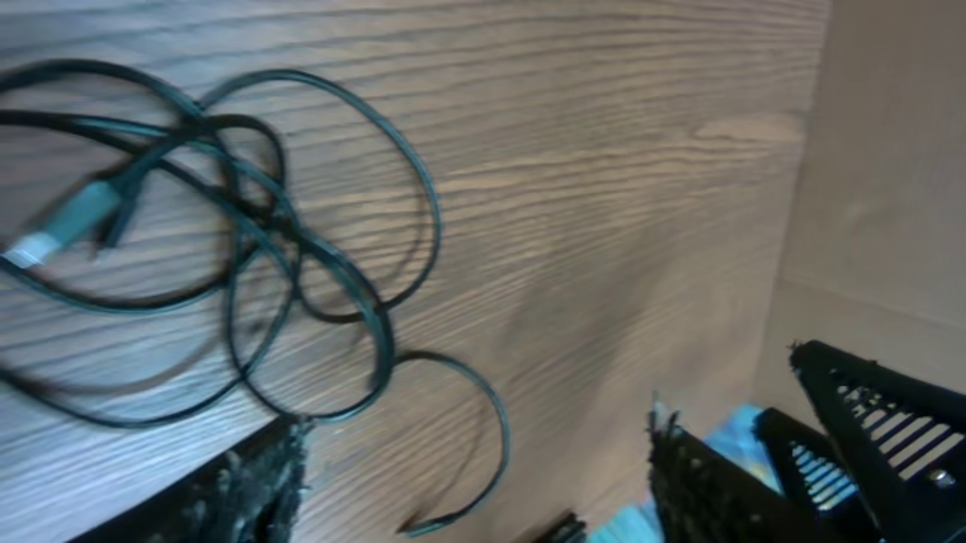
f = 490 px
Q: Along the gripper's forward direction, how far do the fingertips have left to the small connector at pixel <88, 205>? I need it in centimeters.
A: 11.2 cm.
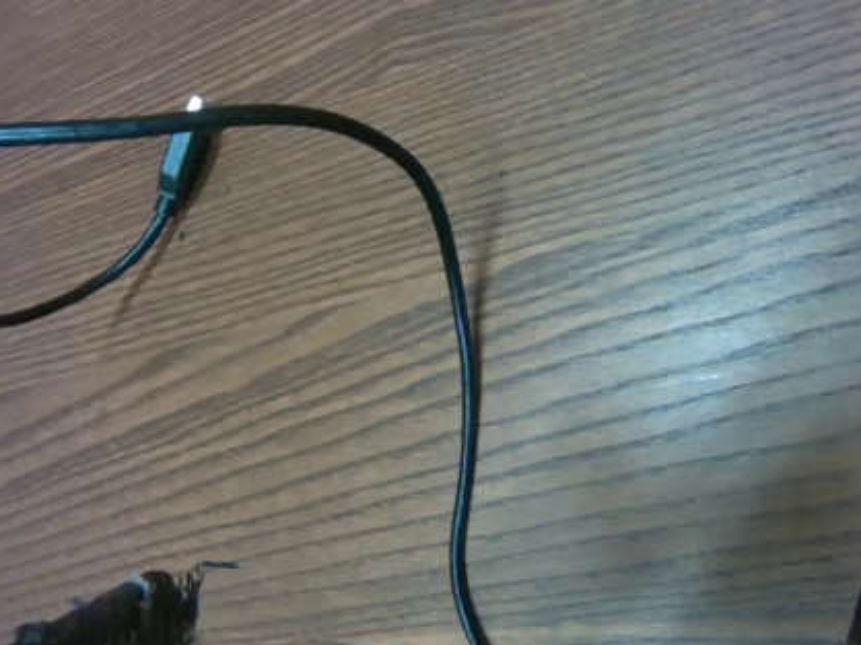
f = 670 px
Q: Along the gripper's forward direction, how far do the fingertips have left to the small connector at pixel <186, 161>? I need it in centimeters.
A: 19.7 cm.
